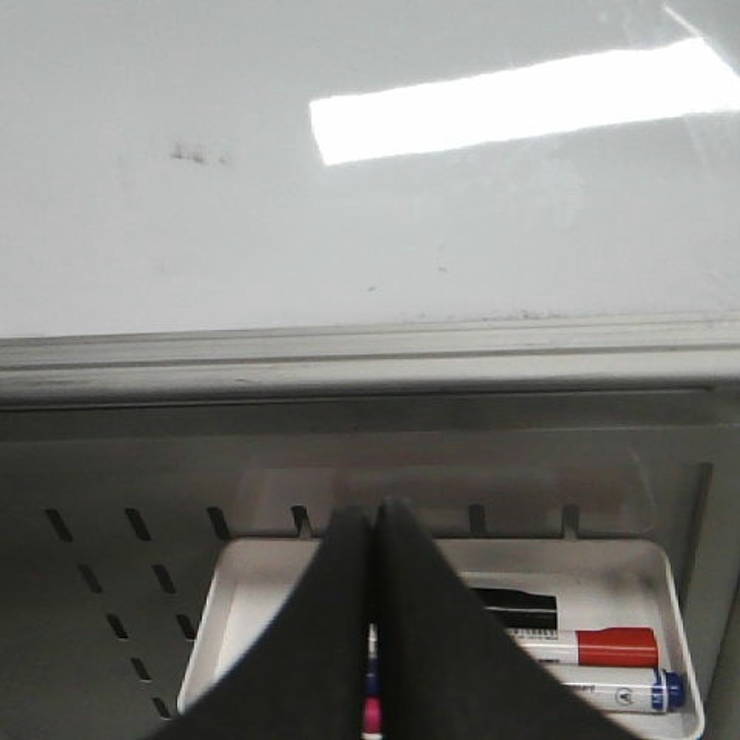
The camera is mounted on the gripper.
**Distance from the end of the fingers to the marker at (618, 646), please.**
0.229 m from the fingertips.

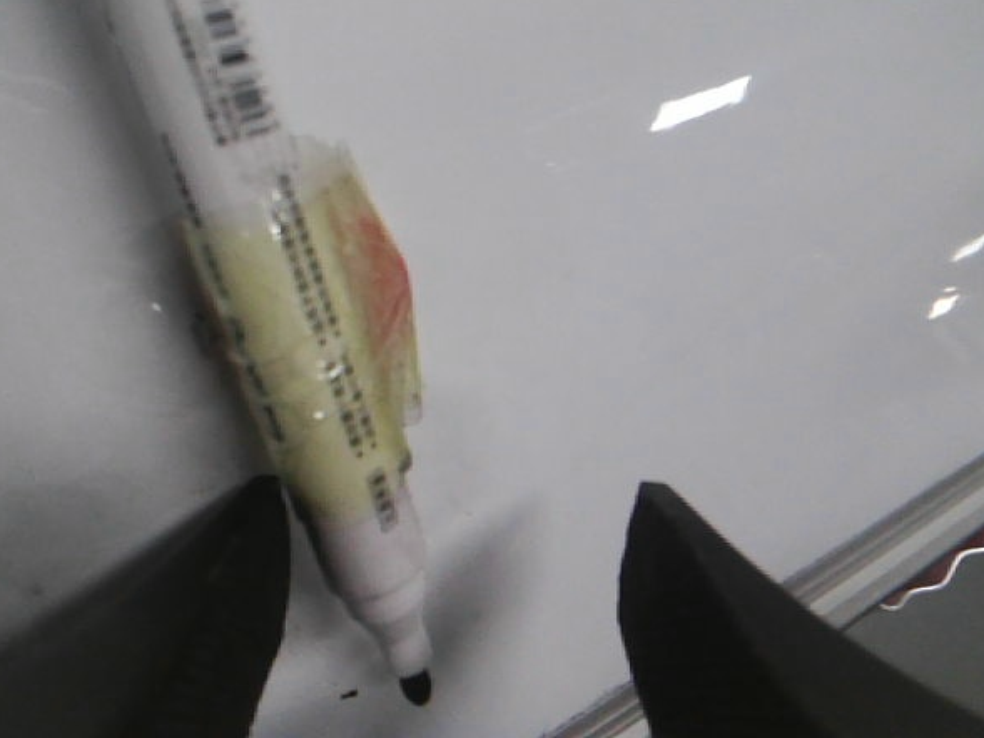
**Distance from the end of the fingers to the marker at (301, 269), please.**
0.045 m from the fingertips.

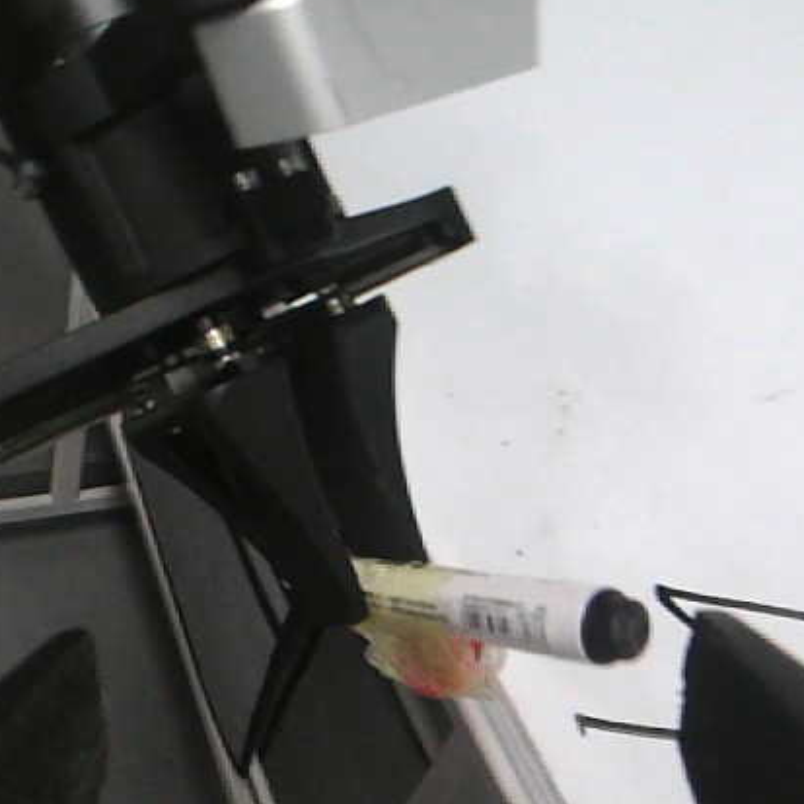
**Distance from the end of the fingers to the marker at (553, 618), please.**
0.077 m from the fingertips.

